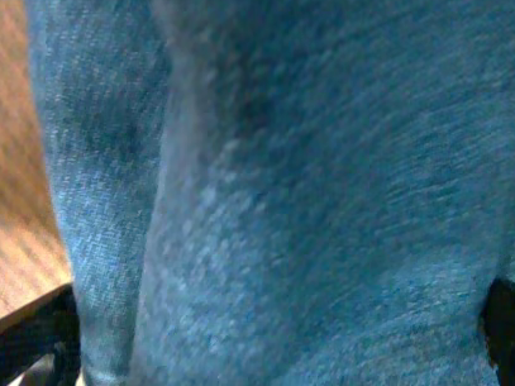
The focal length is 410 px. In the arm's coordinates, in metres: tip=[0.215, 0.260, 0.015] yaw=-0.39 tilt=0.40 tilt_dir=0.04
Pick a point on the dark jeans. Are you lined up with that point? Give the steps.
Dark jeans: pixel (396, 133)
Going straight down, the gripper lands at: (285, 305)
Error right in the image ≈ 0.024 m
Error up in the image ≈ 0.040 m
Image right, in the arm's axes = (cos(yaw), sin(yaw)) = (cos(-0.39), sin(-0.39)) = (0.925, -0.380)
Image up, in the arm's axes = (-sin(yaw), cos(yaw)) = (0.380, 0.925)
Move = error right × image right + error up × image up = 0.024 × (0.925, -0.380) + 0.040 × (0.380, 0.925) = (0.037, 0.028) m
Target = tip + move = (0.215, 0.260) + (0.037, 0.028) = (0.252, 0.288) m
Distance to move = √(0.037² + 0.028²) = 0.046 m
Lined up (within 0.02 m)? 0.046 ≥ 0.02, so no
